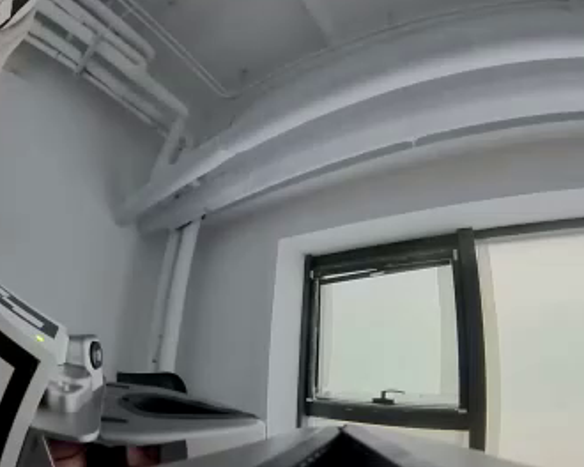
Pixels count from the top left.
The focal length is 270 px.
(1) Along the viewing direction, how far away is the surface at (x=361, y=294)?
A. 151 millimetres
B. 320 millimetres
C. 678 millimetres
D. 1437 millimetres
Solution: D. 1437 millimetres
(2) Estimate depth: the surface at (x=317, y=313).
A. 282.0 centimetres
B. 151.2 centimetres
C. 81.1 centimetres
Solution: B. 151.2 centimetres
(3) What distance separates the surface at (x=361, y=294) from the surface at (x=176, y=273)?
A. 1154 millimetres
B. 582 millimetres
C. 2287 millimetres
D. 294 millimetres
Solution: A. 1154 millimetres
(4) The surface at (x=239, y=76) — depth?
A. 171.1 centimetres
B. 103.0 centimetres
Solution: A. 171.1 centimetres
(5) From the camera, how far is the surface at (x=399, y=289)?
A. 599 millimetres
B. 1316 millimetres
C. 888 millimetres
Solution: B. 1316 millimetres
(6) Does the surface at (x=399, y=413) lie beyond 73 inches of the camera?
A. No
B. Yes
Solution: A. No
